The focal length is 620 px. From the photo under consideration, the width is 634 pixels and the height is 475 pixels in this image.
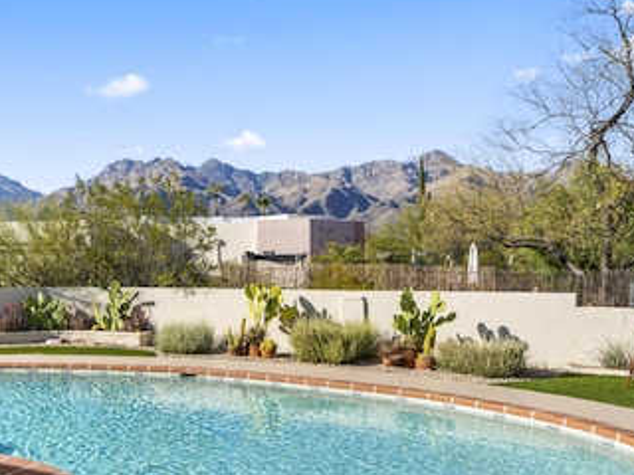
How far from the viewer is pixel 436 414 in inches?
334

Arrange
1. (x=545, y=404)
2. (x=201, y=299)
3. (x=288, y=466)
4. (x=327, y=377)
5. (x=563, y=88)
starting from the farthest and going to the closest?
(x=563, y=88) → (x=201, y=299) → (x=327, y=377) → (x=545, y=404) → (x=288, y=466)

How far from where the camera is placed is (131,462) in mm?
6099

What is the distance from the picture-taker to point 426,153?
44.4m

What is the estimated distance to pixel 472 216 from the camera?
18425 mm

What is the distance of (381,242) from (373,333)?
29603 mm

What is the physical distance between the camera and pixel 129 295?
1388 cm

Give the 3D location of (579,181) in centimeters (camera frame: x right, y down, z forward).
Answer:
(629, -131, 1658)

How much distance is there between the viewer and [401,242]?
4208 cm

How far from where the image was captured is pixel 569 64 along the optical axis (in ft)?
54.4

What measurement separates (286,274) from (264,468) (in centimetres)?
949

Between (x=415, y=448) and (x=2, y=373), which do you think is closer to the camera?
(x=415, y=448)

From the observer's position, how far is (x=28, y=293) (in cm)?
1404

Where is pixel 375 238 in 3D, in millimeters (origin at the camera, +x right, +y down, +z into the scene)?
(3670, 209, 43009)

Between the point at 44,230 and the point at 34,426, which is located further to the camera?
the point at 44,230

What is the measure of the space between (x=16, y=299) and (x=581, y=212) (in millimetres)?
14023

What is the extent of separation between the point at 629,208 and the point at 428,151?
1015 inches

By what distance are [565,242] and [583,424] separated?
34.8ft

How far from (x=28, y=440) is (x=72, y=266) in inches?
368

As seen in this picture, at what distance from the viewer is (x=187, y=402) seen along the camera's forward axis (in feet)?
28.8

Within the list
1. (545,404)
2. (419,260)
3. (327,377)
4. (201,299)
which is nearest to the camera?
(545,404)

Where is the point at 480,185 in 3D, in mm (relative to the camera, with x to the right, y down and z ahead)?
(4972, -1568, 20708)

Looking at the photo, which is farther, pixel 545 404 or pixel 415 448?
pixel 545 404
